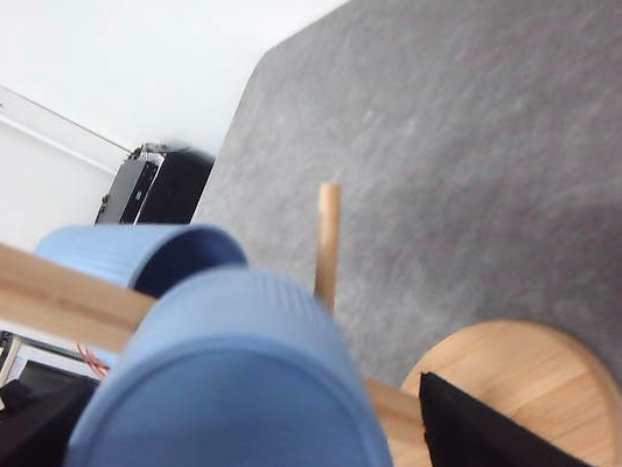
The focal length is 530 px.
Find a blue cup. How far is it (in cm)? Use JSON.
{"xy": [229, 432], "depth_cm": 8.6}
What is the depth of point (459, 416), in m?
0.103
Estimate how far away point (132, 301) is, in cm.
19.9
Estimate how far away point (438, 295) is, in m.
0.391
